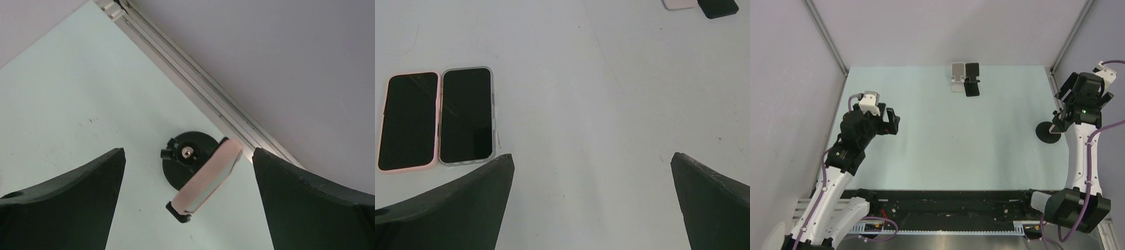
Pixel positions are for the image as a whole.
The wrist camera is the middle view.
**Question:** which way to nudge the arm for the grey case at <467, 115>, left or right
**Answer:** left

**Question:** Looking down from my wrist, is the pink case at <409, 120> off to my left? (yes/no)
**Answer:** yes

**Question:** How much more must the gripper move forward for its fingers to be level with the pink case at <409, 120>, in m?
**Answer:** 0.165

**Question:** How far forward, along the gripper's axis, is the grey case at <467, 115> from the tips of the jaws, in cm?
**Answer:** 17.9

